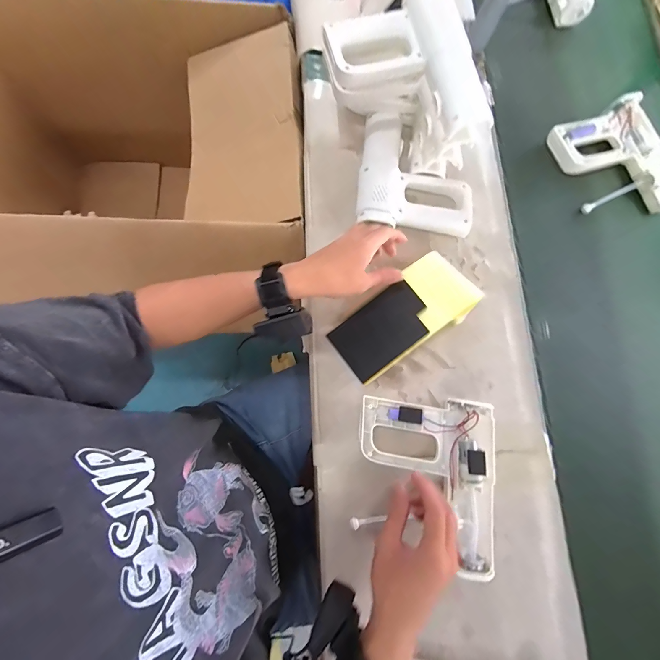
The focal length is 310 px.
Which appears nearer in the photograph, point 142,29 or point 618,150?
point 618,150

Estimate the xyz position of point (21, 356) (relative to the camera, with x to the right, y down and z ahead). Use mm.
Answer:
(-232, 20, 235)

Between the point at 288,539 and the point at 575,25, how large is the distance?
1.19 meters

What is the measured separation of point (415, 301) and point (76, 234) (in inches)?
20.07

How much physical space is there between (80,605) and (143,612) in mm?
47

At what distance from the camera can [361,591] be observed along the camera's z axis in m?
0.40

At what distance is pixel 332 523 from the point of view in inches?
16.55

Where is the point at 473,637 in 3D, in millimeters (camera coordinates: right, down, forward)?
(184, 395, 400)

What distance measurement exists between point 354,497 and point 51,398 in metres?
0.36

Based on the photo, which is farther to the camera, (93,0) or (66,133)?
(66,133)

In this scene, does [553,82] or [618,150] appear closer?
[618,150]

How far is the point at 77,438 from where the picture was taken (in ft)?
0.78

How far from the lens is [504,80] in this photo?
68.4 centimetres

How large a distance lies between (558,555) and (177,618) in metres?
0.47

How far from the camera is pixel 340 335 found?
464mm

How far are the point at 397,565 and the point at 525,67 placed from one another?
954mm

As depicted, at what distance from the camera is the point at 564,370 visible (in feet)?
1.85

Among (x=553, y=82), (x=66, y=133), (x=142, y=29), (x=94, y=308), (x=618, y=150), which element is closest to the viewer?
(x=94, y=308)

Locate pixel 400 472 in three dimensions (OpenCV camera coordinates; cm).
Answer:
(9.9, 19.9, 43.7)

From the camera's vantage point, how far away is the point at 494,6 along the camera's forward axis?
0.53 meters

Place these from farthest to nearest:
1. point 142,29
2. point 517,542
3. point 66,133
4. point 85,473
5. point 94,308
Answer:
point 66,133, point 142,29, point 517,542, point 94,308, point 85,473

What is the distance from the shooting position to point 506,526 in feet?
1.38

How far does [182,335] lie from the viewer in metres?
0.39
